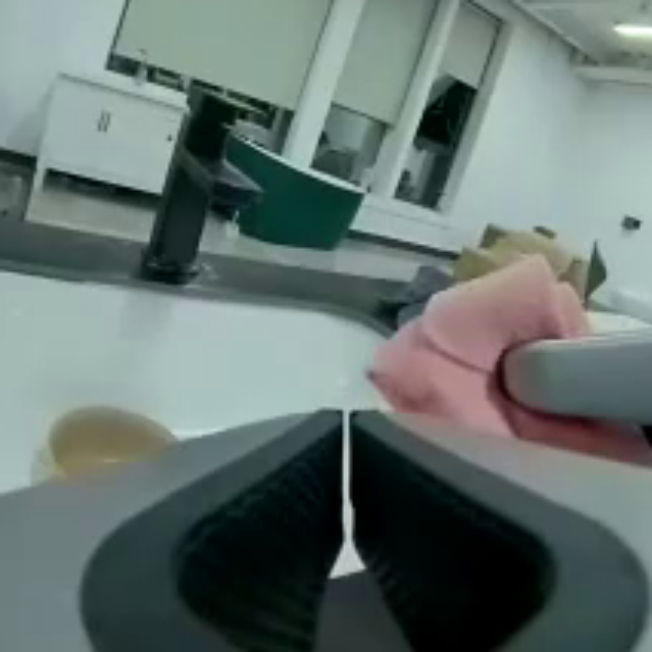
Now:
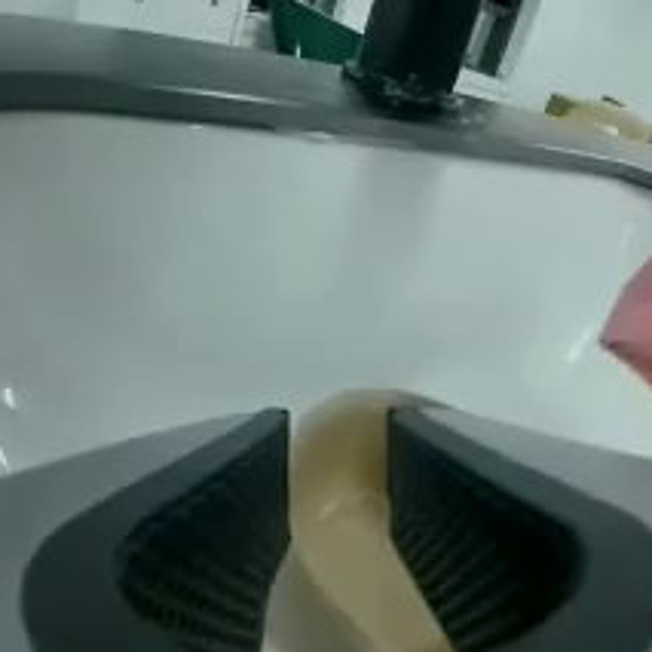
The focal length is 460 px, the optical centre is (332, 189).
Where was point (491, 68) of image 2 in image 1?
[431, 202]
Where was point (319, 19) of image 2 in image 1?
[267, 160]
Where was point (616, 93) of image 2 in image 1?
[548, 222]
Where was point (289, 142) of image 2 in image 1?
[87, 287]
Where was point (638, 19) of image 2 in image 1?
[571, 151]
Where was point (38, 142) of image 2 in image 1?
out of view
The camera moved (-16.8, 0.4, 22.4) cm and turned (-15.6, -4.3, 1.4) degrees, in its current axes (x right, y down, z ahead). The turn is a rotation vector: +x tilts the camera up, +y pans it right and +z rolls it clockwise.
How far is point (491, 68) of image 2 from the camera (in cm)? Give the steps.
Same point in image 1: (431, 202)
Lens distortion: too large to triangulate
Depth by eye: about 433.6 cm
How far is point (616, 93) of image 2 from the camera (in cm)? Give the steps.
Same point in image 1: (548, 222)
Lens distortion: too large to triangulate
Depth by eye: about 460.9 cm
